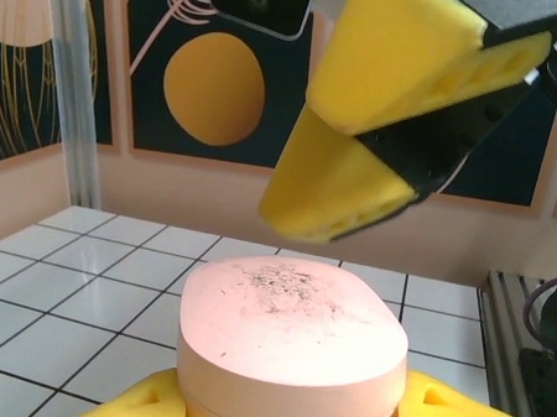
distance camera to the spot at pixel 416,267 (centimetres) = 79.3
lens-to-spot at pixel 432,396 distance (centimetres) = 8.0
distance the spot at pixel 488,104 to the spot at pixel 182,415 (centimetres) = 15.0
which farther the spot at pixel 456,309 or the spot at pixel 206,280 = spot at pixel 456,309
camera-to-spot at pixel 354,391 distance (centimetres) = 6.8
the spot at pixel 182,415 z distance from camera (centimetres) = 7.1
